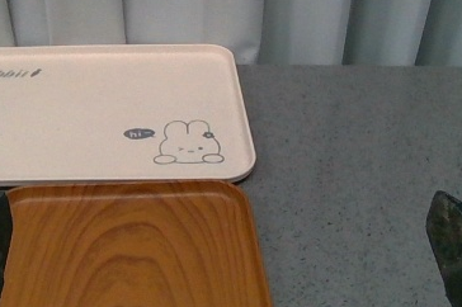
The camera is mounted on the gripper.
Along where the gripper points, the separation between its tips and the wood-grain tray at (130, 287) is 16.9 cm.
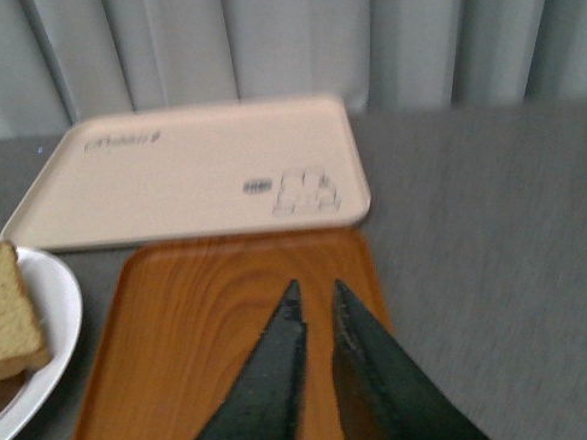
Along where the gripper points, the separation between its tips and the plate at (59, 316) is 19.1 cm.
